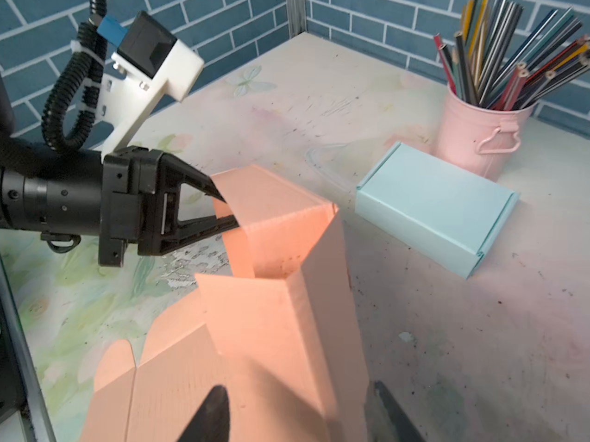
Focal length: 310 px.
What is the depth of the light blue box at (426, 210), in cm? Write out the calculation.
Real size ≈ 11.1 cm
Edges: (407, 244), (454, 165)
Apparent size = sqrt((454 - 407)^2 + (244 - 165)^2) = 92 px
Depth = focal length * real size / apparent size = 310 * 11.1 / 92 = 37.4 cm
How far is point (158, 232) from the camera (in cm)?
22.1
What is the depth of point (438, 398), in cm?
28.5
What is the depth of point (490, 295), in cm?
33.5
